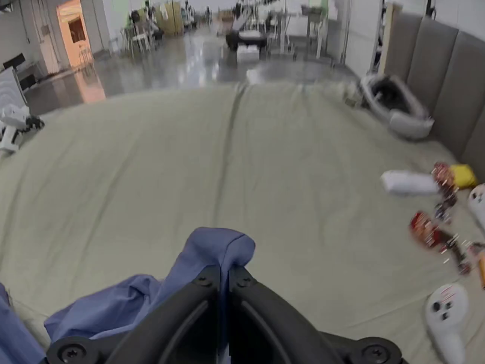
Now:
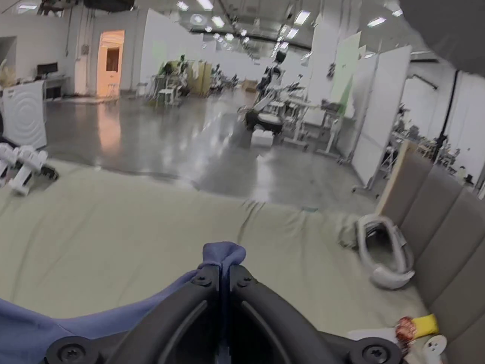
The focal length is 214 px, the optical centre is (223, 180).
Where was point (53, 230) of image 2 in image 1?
[44, 161]
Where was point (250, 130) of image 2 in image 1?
[234, 50]
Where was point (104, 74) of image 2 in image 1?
[72, 46]
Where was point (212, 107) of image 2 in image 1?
[191, 41]
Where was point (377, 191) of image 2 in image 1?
hidden
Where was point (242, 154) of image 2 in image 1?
[230, 72]
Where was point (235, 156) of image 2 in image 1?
[224, 75]
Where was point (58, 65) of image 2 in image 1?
[24, 56]
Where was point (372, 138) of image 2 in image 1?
[361, 33]
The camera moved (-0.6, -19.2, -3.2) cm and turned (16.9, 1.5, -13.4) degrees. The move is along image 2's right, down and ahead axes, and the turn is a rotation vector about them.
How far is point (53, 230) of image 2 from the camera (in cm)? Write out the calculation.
In image 1: (44, 161)
Lens distortion: too large to triangulate
Depth by eye ≈ 51.3 cm
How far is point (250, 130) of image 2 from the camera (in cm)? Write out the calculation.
In image 1: (234, 50)
Lens distortion: too large to triangulate
Depth by eye ≈ 389.7 cm
